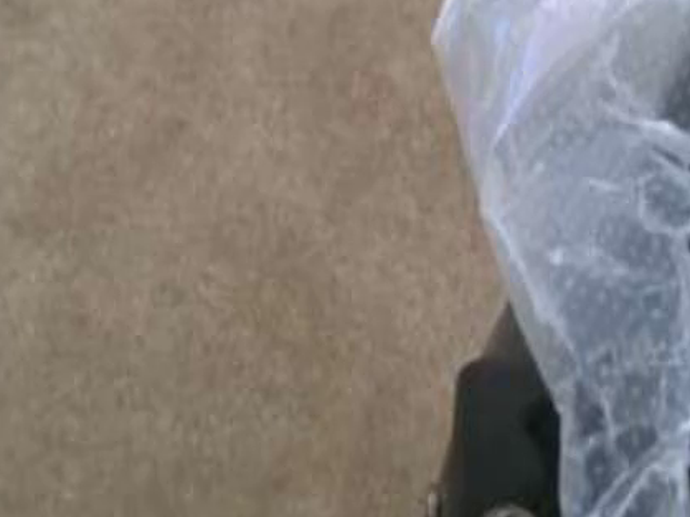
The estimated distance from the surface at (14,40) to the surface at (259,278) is 20.7cm.
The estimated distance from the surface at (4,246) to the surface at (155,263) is 7.9cm.
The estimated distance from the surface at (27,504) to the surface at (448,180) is 32.7cm.
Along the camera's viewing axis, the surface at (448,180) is 60.7cm out.
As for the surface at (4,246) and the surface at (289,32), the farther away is the surface at (289,32).
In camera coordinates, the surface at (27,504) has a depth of 41.8cm.
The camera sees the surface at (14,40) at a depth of 58.5cm.
